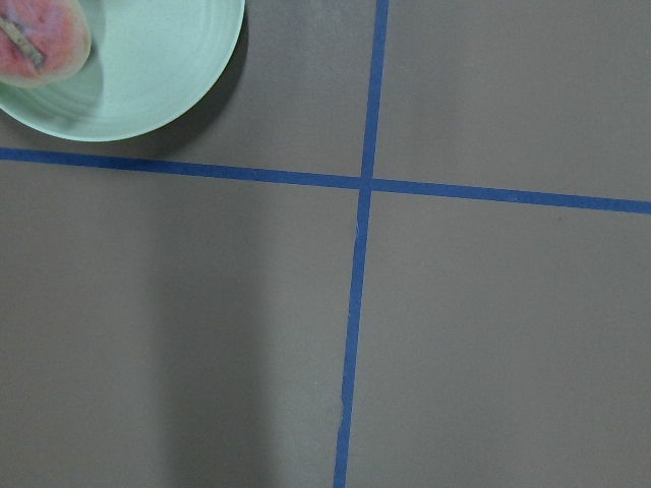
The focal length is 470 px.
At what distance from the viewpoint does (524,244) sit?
0.411 m

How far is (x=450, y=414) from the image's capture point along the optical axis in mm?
418

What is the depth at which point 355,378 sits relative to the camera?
1.360 feet

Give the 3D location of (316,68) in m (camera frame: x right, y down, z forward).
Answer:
(-0.008, -0.147, 0.398)

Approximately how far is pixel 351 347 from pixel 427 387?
3.05 inches

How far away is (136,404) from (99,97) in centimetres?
26.4

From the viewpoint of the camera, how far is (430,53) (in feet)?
1.309

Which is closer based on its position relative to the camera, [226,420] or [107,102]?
[107,102]

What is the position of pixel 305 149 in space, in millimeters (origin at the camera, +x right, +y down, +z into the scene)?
(-17, -79, 401)

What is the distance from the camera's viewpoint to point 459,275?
411 millimetres

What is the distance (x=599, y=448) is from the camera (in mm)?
424

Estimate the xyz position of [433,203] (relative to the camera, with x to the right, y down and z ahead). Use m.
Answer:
(0.094, -0.033, 0.407)

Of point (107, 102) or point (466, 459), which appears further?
point (466, 459)

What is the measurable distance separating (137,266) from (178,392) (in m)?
0.116

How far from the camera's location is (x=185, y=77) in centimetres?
38.7

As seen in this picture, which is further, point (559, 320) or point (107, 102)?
point (559, 320)

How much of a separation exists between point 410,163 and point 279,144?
0.373 ft

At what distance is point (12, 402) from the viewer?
0.408 metres

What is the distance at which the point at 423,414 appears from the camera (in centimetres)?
41.8

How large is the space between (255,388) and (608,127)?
1.257ft

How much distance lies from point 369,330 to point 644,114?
0.305m
